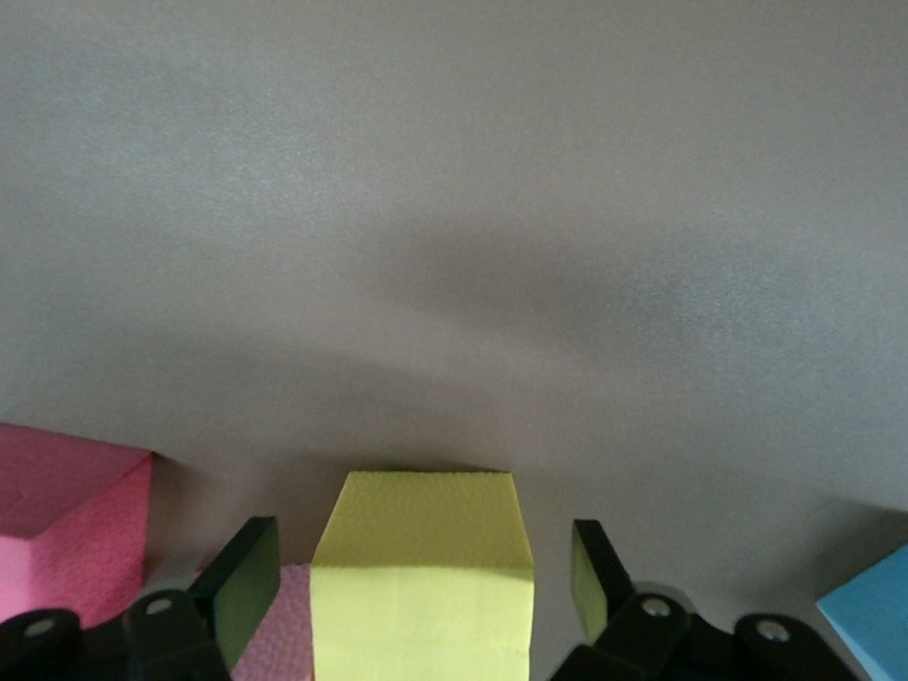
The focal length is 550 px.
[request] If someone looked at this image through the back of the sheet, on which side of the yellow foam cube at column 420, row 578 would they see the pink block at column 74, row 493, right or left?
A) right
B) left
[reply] A
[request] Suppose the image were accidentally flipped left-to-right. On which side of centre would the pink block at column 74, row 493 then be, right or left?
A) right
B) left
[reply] A
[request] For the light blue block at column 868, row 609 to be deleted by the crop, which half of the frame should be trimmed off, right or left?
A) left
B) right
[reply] B
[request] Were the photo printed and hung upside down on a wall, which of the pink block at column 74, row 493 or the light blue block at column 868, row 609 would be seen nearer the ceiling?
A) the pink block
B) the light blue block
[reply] B
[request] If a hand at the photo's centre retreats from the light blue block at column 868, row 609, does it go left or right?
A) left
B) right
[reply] A
